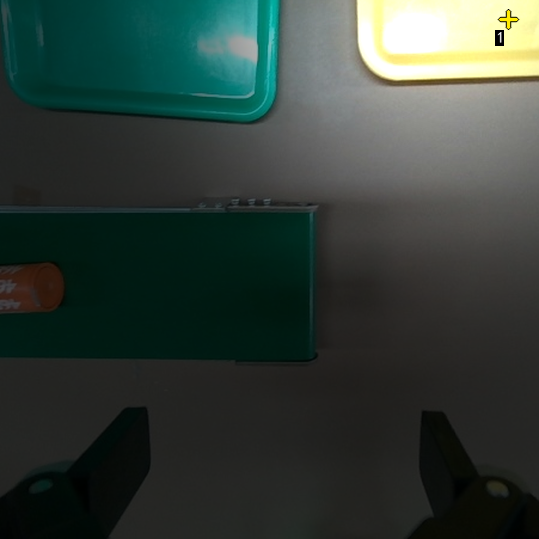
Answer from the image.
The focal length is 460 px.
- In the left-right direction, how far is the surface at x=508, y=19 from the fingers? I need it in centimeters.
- 19.1 centimetres right, roughly.
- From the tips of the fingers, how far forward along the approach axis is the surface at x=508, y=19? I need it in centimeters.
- Approximately 29.7 centimetres.
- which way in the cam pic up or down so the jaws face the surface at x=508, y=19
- Up, in its own frame.
